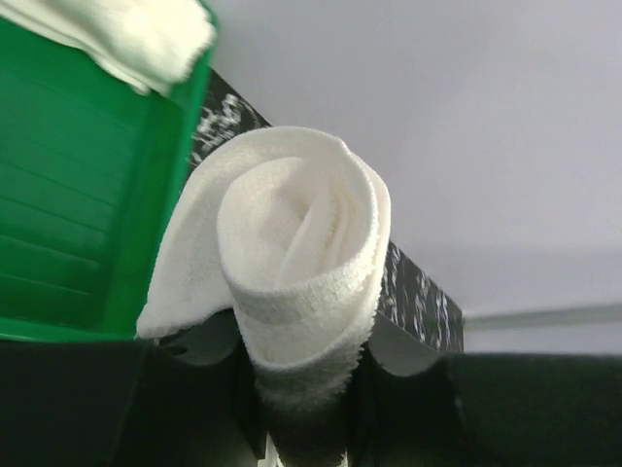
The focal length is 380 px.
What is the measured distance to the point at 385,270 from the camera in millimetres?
738

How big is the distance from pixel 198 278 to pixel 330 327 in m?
0.05

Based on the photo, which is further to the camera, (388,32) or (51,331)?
(388,32)

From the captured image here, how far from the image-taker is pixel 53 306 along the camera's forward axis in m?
0.30

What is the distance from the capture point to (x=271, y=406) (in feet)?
0.28

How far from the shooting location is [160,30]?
0.34 metres

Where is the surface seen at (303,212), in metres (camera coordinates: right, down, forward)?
(-0.002, -0.007, 0.101)

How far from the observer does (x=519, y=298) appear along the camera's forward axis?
911 millimetres

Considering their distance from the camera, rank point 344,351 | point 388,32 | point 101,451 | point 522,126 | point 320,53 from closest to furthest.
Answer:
point 101,451
point 344,351
point 388,32
point 320,53
point 522,126

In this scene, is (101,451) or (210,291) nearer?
(101,451)

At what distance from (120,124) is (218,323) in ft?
1.14

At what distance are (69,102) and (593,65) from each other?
0.52 meters

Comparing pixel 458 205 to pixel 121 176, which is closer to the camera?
pixel 121 176

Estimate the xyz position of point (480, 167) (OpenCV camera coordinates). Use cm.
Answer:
(25.0, -10.3, 56.1)

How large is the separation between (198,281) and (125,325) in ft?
0.77

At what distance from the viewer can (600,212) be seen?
594 millimetres

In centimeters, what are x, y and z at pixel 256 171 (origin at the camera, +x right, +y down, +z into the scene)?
(-1.5, -1.8, 10.4)

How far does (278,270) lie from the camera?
0.09m

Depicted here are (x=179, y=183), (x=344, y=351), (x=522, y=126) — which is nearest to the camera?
(x=344, y=351)

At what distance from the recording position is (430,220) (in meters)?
0.70

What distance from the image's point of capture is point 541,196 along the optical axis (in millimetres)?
587

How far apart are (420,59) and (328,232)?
40.9 centimetres

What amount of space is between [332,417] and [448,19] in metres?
0.42
